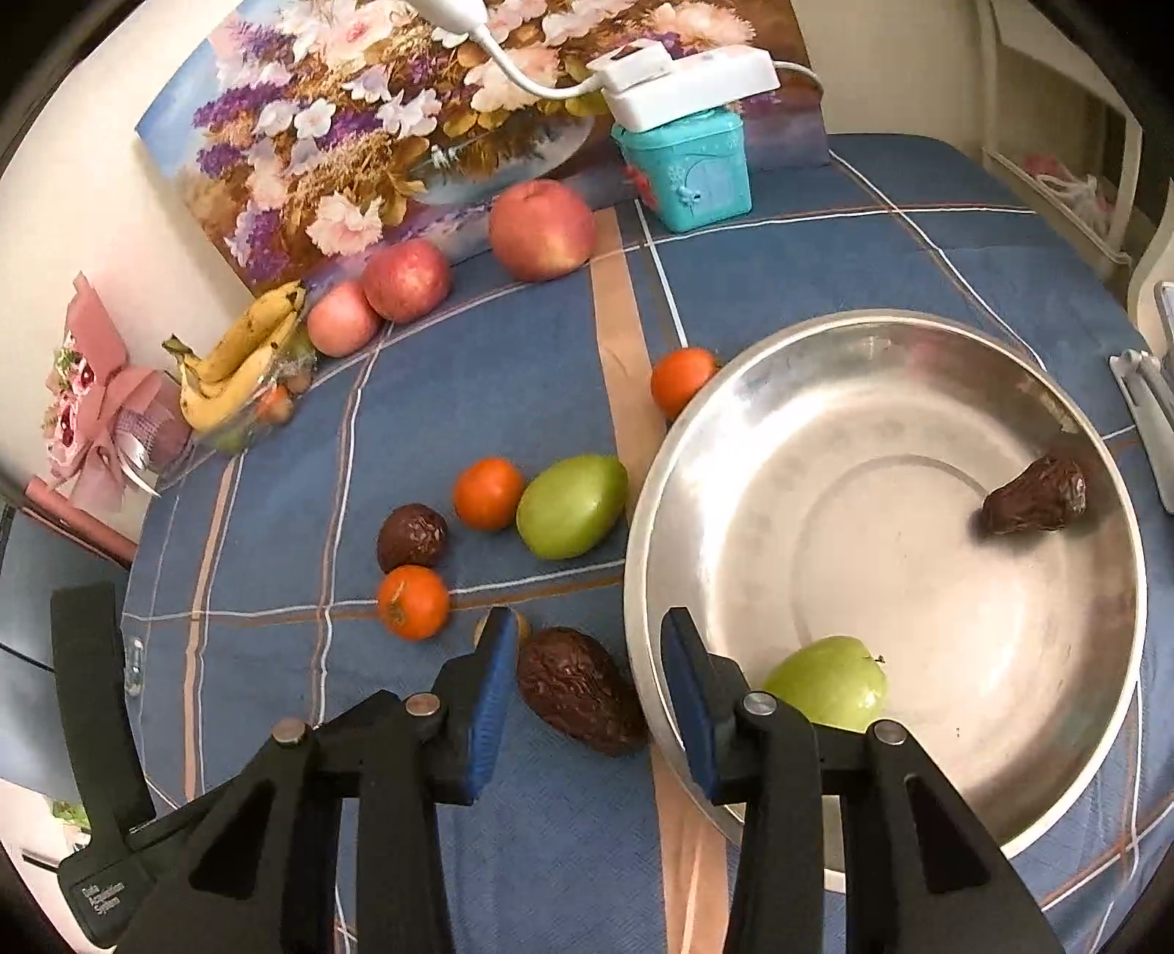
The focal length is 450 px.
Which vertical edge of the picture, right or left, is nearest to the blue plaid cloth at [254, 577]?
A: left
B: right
A

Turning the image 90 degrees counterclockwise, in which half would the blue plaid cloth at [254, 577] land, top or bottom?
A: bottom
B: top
A

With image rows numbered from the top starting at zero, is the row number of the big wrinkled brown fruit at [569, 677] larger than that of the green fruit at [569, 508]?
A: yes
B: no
A

